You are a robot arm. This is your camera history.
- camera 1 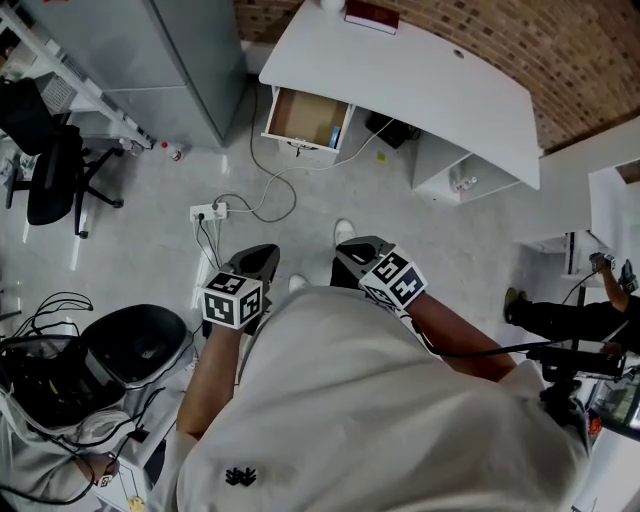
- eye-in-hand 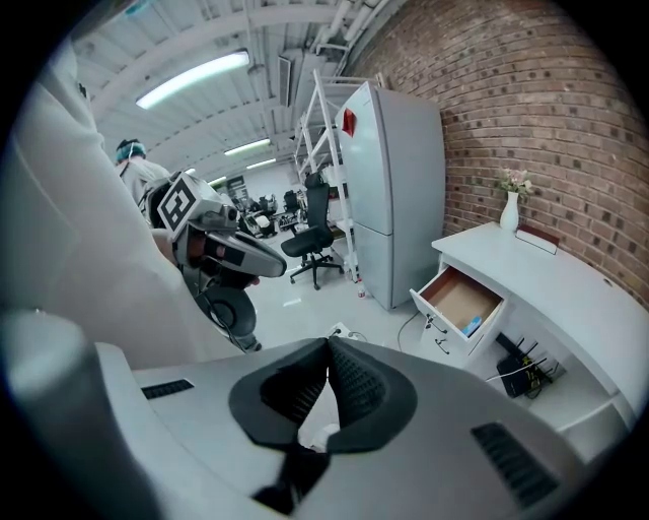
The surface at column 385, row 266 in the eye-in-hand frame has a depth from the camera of 42.9 inches.
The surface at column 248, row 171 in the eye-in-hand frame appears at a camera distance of 175.2 inches.
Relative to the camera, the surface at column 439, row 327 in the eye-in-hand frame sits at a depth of 20.2 inches.
